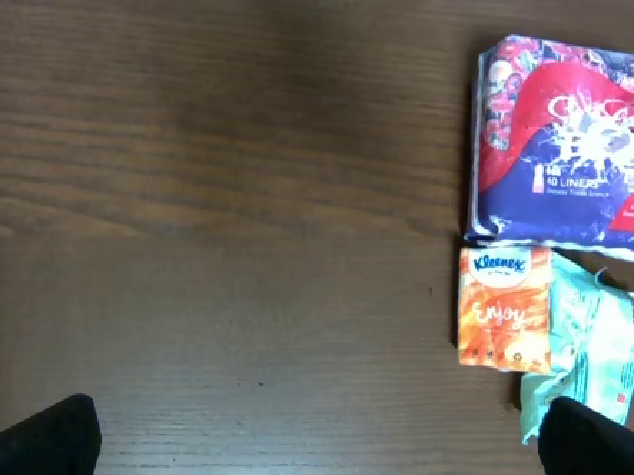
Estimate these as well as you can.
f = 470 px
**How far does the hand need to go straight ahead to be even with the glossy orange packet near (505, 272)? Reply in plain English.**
In the pointing direction, the distance still to close between the jaws and the glossy orange packet near (505, 272) is 17.8 cm.

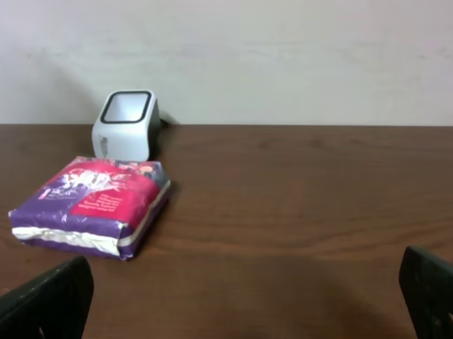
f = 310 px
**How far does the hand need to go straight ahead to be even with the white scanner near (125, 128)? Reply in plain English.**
In the pointing direction, the distance still to close between the jaws and the white scanner near (125, 128) is 37.4 cm.

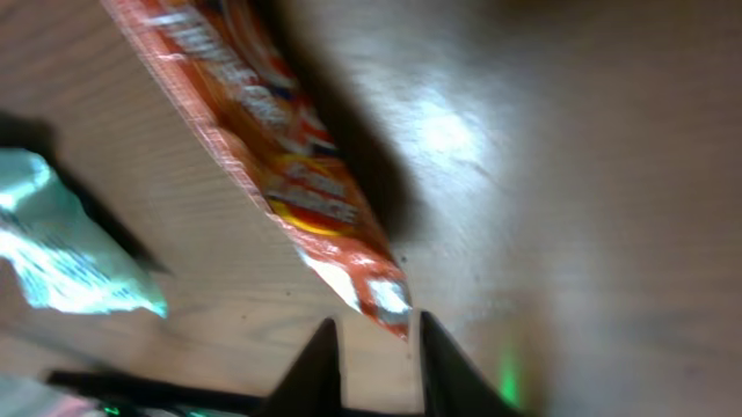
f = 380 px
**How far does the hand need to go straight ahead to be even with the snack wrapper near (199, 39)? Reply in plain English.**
In the pointing direction, the distance still to close between the jaws and the snack wrapper near (199, 39) is 2.2 cm.

